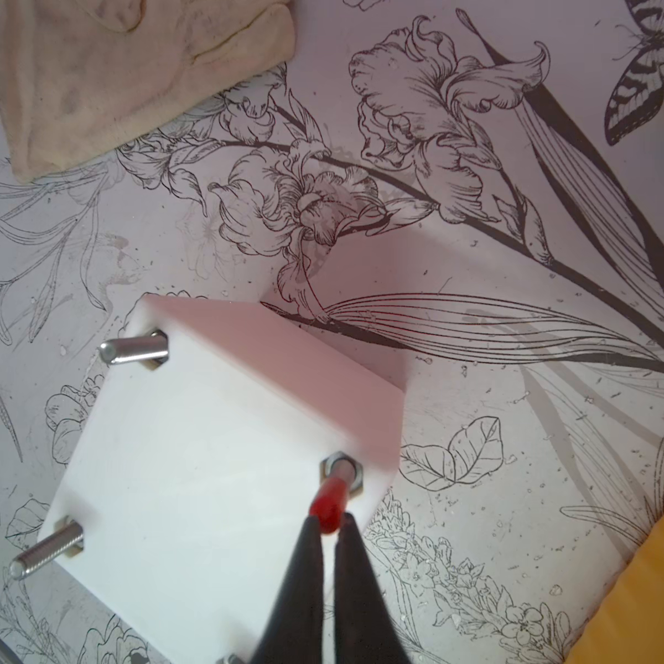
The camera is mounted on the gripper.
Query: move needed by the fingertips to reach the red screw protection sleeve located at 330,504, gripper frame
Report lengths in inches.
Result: 0.0 in right, then 0.2 in up, then 0.2 in forward
